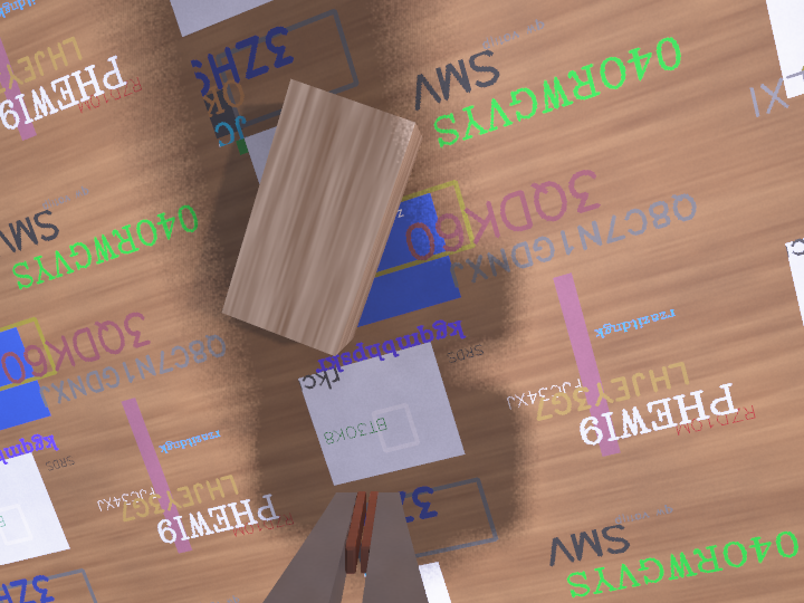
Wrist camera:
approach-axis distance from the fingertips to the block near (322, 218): 34 millimeters.
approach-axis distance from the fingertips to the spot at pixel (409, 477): 72 millimeters.
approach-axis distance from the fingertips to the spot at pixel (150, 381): 80 millimeters.
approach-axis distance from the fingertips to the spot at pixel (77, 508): 91 millimeters.
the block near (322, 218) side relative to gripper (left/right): Left.
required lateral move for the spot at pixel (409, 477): Right.
